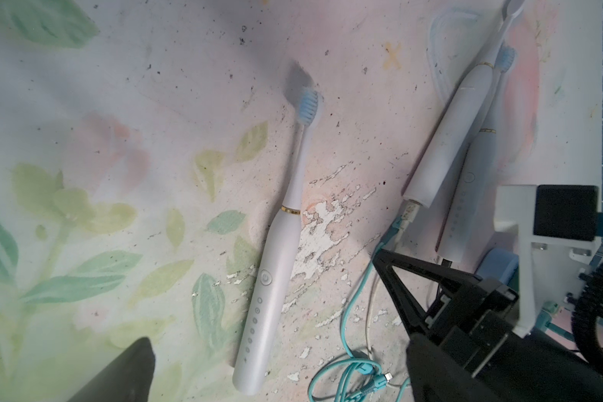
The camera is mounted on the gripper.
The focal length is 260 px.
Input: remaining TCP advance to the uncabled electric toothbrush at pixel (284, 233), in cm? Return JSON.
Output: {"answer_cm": 9}
